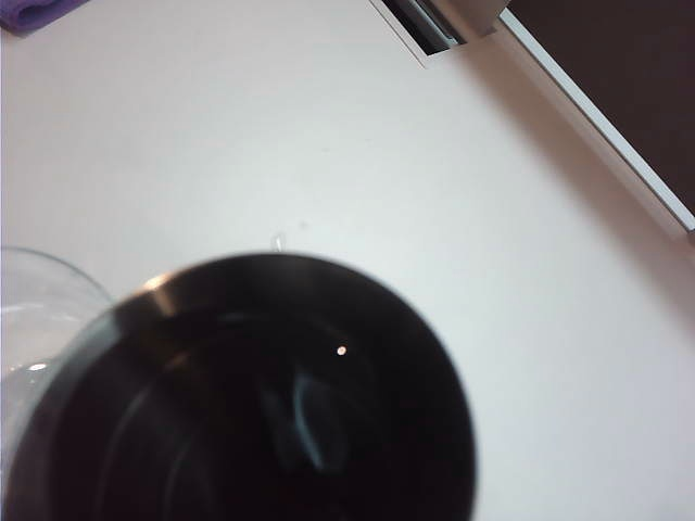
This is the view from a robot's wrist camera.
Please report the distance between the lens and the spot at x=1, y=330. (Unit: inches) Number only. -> 11.3
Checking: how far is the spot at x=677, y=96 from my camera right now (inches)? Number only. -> 18.2
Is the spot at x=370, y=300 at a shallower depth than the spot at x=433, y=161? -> Yes.
